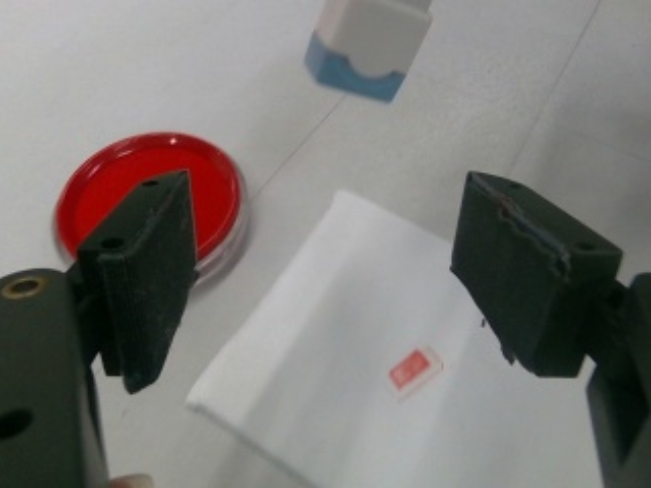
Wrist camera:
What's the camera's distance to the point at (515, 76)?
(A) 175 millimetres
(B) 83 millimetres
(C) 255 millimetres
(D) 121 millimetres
(C)
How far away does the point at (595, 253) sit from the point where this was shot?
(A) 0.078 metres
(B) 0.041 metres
(A)
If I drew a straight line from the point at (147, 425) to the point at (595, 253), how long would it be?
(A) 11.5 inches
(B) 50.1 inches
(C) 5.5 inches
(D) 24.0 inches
(C)
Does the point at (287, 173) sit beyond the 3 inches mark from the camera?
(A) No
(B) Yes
(B)
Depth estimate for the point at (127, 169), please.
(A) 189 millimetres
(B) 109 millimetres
(A)
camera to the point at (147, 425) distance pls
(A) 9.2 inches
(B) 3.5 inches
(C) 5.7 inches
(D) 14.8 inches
(C)
